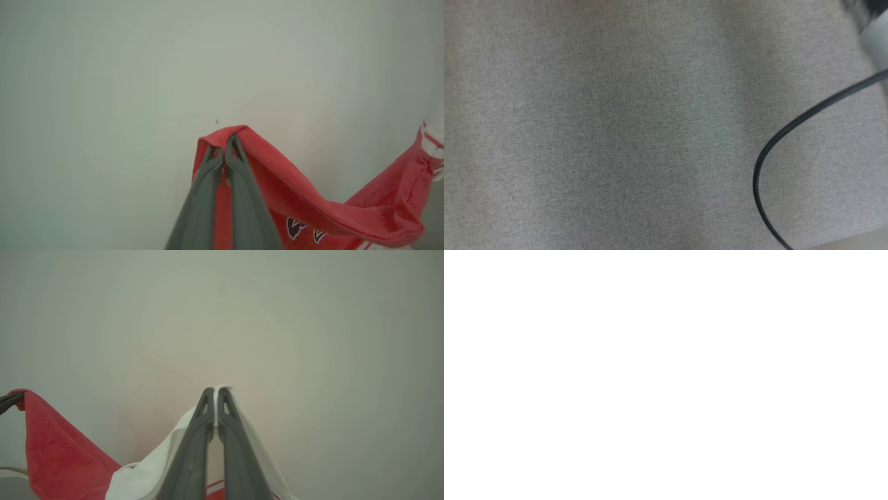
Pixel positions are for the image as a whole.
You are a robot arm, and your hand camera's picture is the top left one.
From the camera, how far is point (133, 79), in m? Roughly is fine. 0.20 m
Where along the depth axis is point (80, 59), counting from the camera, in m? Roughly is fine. 0.18 m
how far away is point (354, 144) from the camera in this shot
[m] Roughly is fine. 0.40 m
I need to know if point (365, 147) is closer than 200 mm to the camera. No
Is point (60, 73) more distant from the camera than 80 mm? Yes
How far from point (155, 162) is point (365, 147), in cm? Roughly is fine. 50 cm
